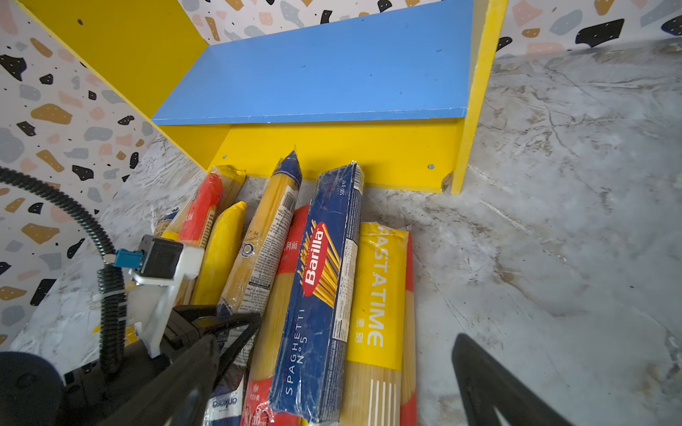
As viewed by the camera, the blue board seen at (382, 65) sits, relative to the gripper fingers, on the right.
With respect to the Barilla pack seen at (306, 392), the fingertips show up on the right side of the frame.
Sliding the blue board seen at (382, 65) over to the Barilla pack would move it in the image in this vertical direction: down.
